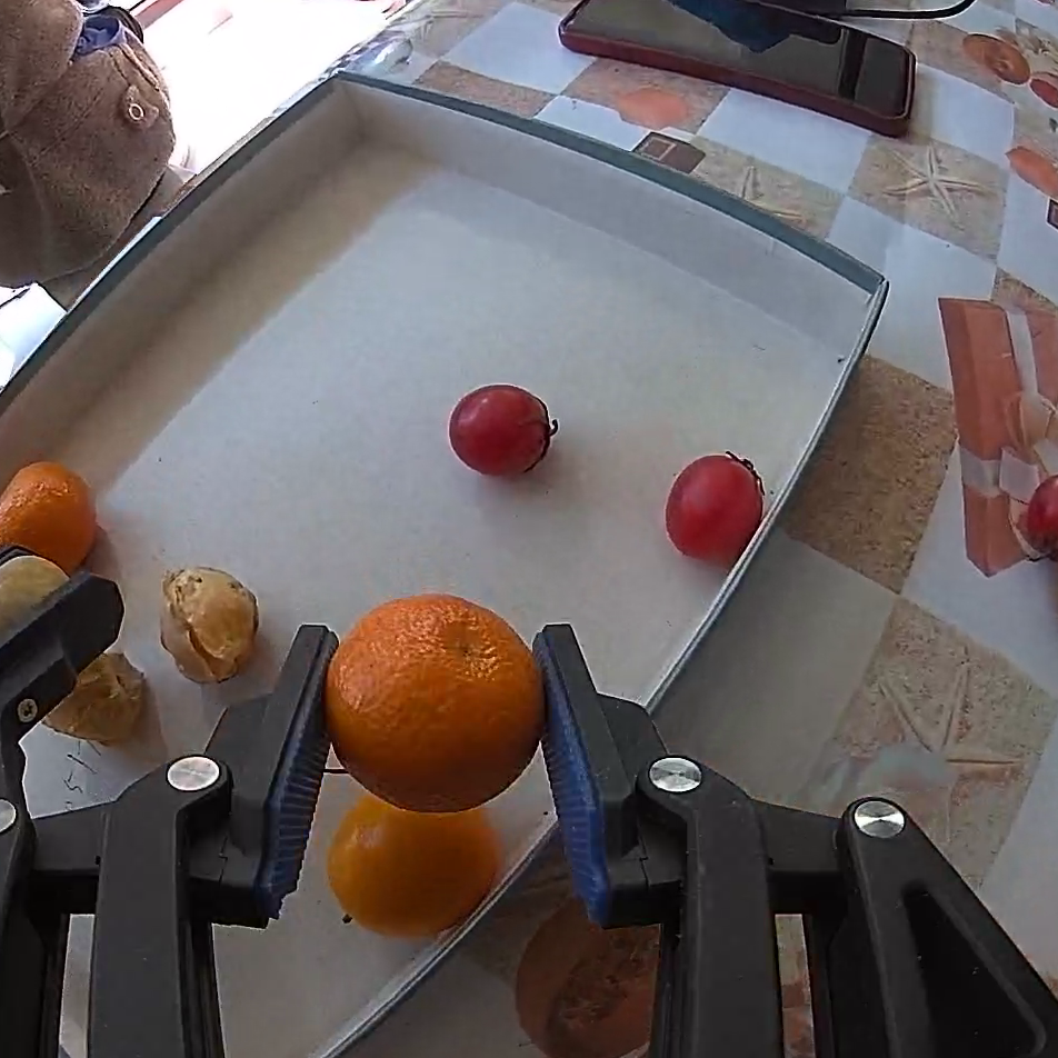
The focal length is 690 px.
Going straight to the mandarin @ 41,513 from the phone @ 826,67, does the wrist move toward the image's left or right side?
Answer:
left
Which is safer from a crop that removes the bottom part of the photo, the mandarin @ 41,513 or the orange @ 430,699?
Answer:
the mandarin
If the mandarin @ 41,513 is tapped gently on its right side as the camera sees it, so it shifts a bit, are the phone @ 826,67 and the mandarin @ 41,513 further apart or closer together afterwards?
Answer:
further apart
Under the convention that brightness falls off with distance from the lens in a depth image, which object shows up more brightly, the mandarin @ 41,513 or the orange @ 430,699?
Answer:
the orange
